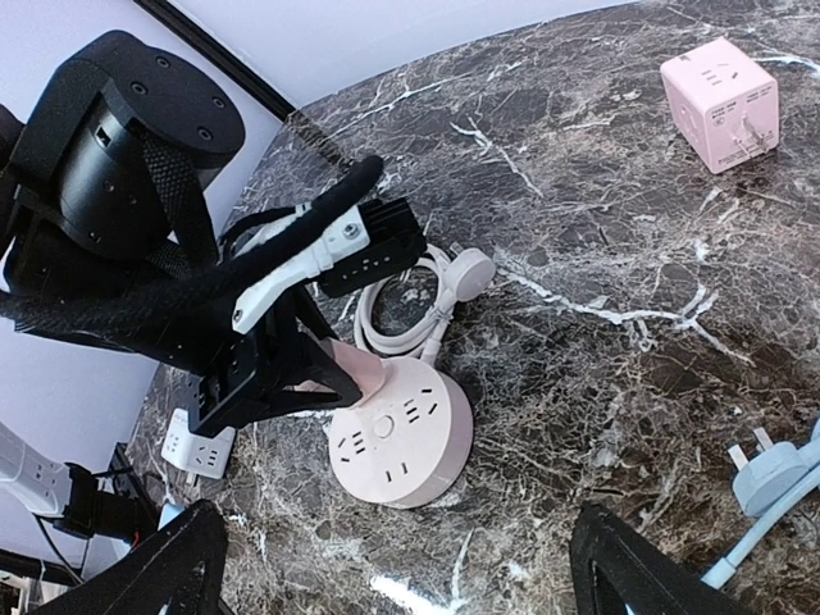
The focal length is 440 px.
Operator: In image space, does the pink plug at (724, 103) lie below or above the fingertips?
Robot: Above.
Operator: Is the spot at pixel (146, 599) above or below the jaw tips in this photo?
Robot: Below.
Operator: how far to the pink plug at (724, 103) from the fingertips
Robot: 27.2 cm.
